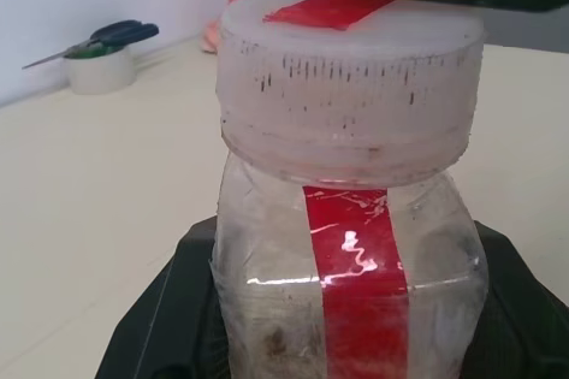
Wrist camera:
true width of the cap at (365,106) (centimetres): 2
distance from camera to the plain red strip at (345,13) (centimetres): 6
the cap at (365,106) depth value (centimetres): 6
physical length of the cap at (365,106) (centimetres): 3
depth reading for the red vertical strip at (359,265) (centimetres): 6
